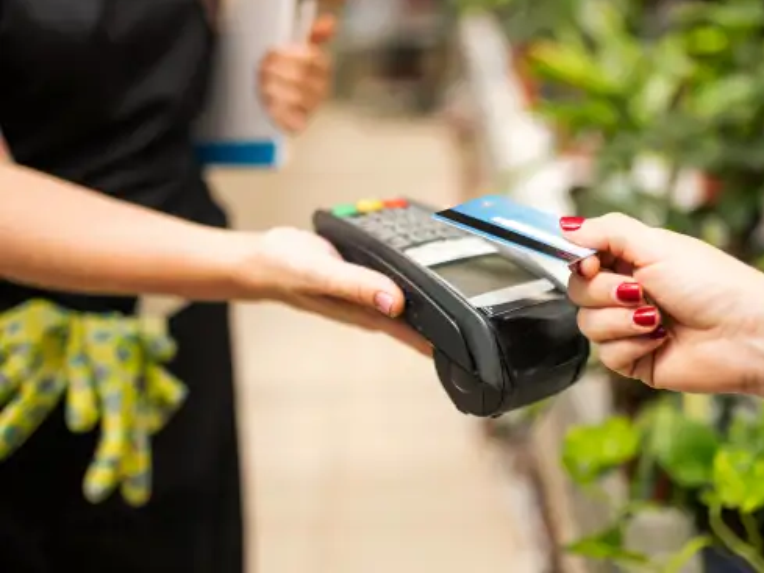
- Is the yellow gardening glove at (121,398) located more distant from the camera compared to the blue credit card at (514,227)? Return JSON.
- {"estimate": true}
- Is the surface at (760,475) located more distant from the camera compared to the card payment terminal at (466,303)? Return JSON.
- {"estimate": true}
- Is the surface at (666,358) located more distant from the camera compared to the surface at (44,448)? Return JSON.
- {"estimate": false}
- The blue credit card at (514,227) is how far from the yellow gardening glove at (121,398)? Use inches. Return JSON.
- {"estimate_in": 12.9}
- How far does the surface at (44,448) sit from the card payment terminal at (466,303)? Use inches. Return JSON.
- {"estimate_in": 15.1}
